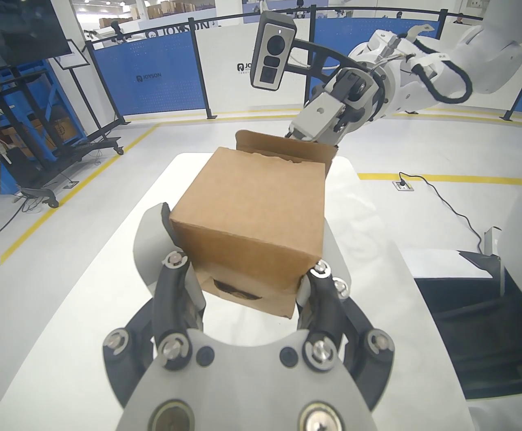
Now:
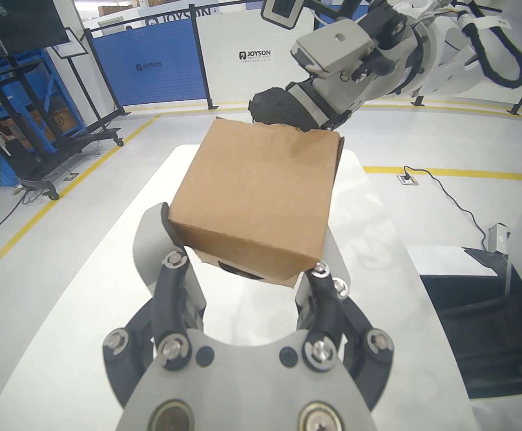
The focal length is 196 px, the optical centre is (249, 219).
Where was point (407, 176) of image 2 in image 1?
[402, 182]
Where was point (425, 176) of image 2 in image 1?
[420, 182]
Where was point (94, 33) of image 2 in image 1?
[95, 45]
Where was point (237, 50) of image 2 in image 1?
[235, 62]
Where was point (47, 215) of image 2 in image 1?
[46, 222]
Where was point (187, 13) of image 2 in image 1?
[187, 26]
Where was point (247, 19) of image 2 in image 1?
[244, 33]
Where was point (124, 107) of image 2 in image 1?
[125, 116]
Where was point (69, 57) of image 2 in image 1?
[71, 68]
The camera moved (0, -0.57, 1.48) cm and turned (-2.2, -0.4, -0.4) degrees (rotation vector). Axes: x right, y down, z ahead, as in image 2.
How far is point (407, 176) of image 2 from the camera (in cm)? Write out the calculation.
Same point in image 1: (402, 182)
Lens distortion: too large to triangulate
Estimated depth ≈ 145.6 cm
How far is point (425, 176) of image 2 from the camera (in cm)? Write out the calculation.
Same point in image 1: (420, 182)
Lens distortion: too large to triangulate
Estimated depth ≈ 144.0 cm
